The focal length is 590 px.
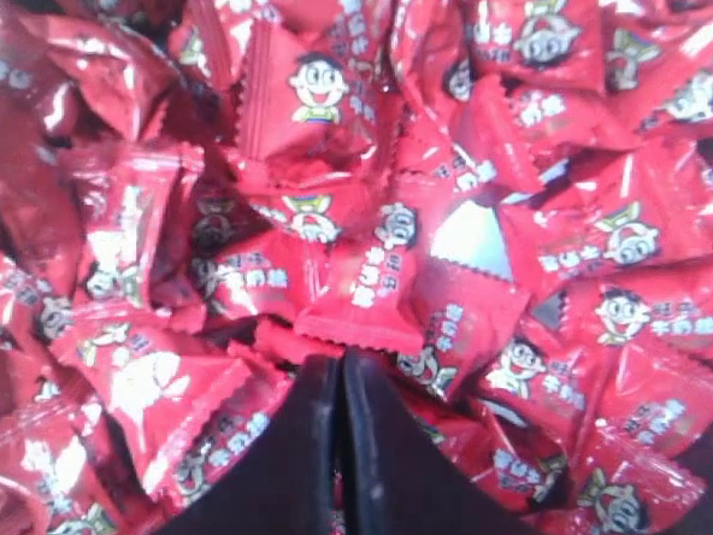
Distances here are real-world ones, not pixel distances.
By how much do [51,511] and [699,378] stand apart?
15.6 cm

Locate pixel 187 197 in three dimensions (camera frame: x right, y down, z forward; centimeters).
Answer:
(-3.6, -1.5, 12.4)

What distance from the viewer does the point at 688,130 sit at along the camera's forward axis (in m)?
0.14

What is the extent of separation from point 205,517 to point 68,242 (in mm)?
82

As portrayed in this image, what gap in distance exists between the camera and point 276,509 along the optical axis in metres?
0.07

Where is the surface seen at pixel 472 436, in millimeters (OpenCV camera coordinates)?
(28, 41, 147)

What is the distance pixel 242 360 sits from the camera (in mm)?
132

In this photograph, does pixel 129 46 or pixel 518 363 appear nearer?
pixel 129 46

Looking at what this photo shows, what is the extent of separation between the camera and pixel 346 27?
0.12 metres

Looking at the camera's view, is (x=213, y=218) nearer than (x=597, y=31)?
No

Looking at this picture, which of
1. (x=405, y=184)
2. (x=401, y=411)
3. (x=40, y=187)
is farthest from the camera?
(x=405, y=184)

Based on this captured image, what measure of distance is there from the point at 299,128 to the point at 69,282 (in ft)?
0.20

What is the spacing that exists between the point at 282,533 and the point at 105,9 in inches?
4.38

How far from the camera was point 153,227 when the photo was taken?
0.12 m

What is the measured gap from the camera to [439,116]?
0.422 ft

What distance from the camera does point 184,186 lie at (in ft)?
0.40

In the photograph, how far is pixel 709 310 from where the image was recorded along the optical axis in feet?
0.49

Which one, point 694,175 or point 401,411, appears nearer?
point 401,411

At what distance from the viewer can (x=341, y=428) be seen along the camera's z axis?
0.325 feet

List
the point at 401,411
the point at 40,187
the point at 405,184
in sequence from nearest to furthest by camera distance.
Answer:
the point at 401,411 → the point at 40,187 → the point at 405,184

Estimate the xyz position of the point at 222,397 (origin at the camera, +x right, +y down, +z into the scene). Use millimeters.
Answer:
(-29, 28, 128)

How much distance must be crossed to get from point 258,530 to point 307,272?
0.08m

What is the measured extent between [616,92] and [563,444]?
0.09m
